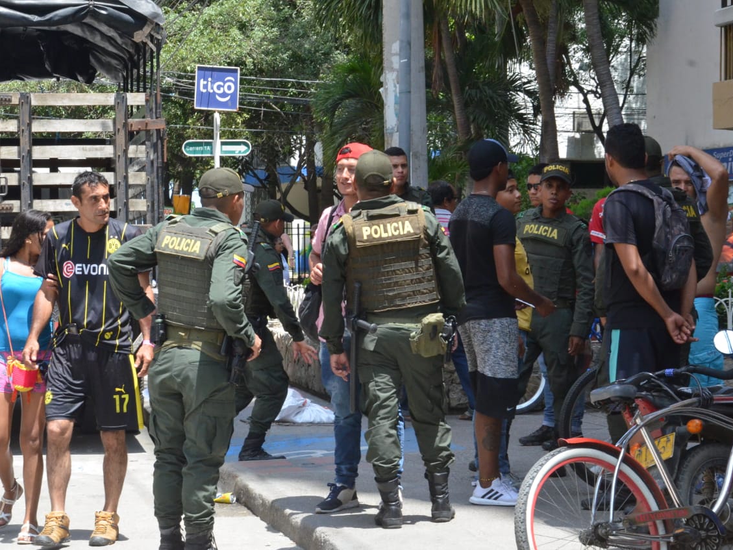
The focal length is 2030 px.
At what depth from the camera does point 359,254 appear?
9.51 metres

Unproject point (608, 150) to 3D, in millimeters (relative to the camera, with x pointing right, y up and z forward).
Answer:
(1098, 562, 9180)

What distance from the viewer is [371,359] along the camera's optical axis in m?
9.59

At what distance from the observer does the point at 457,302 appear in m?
9.73

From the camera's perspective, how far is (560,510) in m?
7.78

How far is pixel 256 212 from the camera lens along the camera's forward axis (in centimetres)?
1371

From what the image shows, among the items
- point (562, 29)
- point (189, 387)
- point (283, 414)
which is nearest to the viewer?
point (189, 387)

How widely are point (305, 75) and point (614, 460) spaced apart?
4929 cm

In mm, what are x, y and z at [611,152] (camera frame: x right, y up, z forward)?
(1107, 555, 9157)

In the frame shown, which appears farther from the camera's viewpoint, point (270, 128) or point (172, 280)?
point (270, 128)

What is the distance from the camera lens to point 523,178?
4263cm

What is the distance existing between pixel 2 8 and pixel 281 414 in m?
3.98

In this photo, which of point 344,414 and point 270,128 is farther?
point 270,128

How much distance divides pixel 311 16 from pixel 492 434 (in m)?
45.4

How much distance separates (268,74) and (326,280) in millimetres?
47248

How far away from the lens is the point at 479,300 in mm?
10516

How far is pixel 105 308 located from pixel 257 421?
331 centimetres

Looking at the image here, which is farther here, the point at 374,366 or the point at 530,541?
the point at 374,366

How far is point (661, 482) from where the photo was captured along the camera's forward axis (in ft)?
25.7

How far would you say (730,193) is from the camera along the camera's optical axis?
39.8m

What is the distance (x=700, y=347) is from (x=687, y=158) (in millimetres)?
978

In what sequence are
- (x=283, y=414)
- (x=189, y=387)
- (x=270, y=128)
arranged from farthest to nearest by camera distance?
(x=270, y=128), (x=283, y=414), (x=189, y=387)

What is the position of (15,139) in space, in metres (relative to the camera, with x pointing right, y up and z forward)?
(-3.84, 1.49, 22.24)
